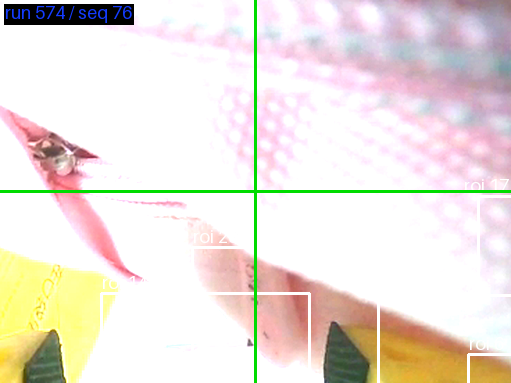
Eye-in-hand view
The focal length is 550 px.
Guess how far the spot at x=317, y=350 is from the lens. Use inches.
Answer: 4.3
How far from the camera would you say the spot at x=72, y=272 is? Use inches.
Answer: 10.2
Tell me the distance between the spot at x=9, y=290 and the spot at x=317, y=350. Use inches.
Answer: 8.9
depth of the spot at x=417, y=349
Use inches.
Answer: 3.3
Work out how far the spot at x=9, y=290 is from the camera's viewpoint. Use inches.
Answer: 11.2
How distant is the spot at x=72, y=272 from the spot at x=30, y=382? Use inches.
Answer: 7.6
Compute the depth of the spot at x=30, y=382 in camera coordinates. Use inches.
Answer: 2.9
